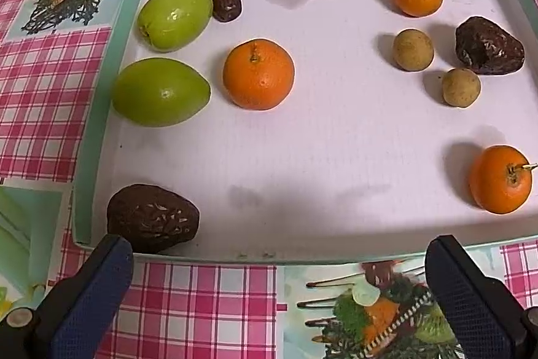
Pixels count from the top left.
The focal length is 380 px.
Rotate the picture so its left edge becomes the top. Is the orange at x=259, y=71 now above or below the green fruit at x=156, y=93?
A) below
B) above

A

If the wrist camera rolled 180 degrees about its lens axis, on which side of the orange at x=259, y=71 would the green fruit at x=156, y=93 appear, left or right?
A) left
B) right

B

